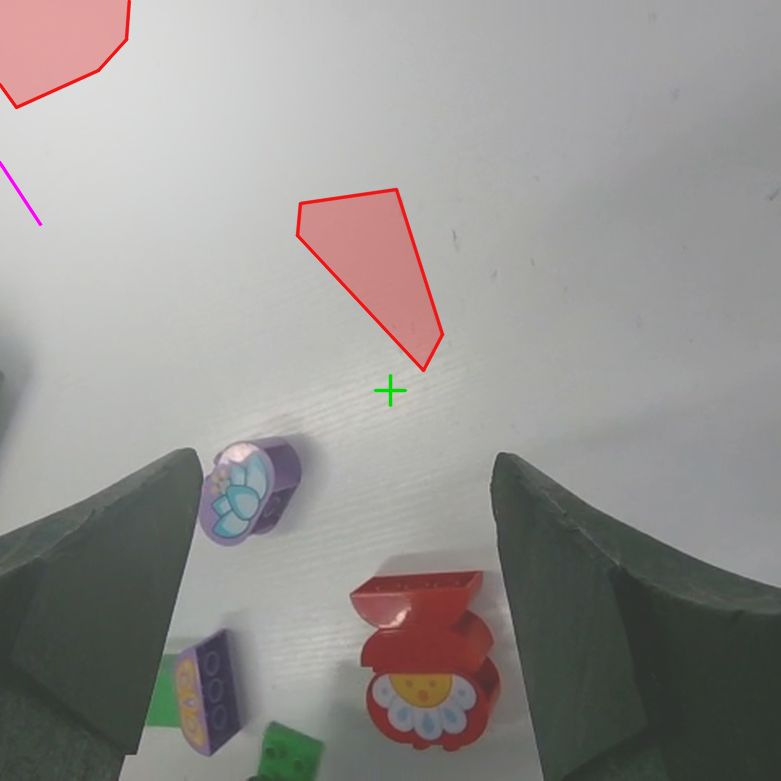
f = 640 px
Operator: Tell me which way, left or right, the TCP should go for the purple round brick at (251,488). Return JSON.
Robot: {"result": "left"}
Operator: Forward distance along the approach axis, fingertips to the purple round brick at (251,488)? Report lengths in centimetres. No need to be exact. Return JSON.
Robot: {"result_cm": 10}
